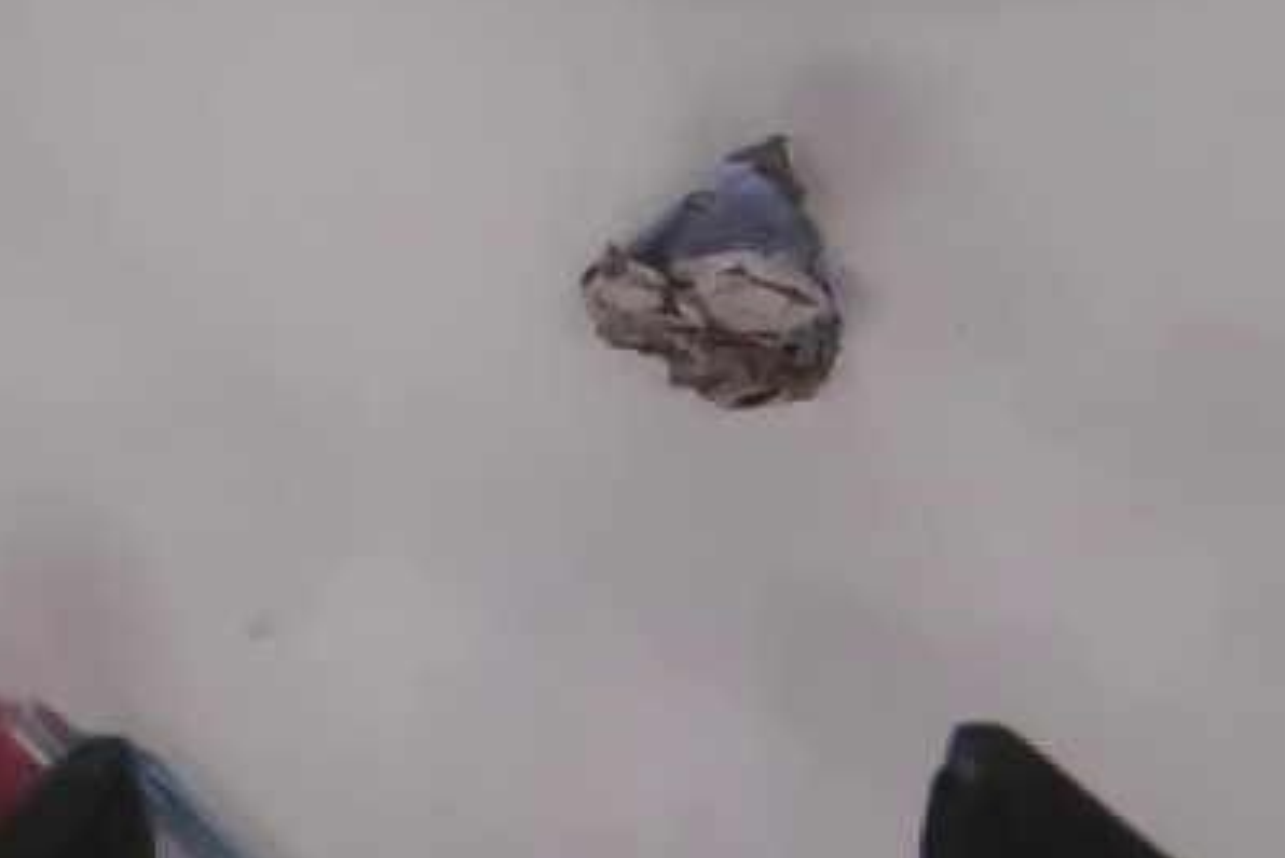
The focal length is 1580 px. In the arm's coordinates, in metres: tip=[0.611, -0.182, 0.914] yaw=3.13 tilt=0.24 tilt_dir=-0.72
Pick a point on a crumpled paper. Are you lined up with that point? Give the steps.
Crumpled paper: at (720, 289)
Going straight down, the gripper lands at: (663, 398)
Offset right in the picture ≈ 0.008 m
Offset up in the picture ≈ 0.020 m
Picture right, in the arm's axes = (cos(yaw), sin(yaw)) = (cos(3.13), sin(3.13)) = (-1.000, 0.012)
Picture up, in the arm's axes = (-sin(yaw), cos(yaw)) = (-0.012, -1.000)
Move = offset right × picture right + offset up × picture up = 0.008 × (-1.000, 0.012) + 0.020 × (-0.012, -1.000) = (-0.008, -0.020) m
Target = tip + move = (0.611, -0.182) + (-0.008, -0.020) = (0.603, -0.202) m
Distance to move = √((-0.008)² + (-0.020)²) = 0.022 m
Lined up (within 0.02 m)? 0.022 ≥ 0.02, so no
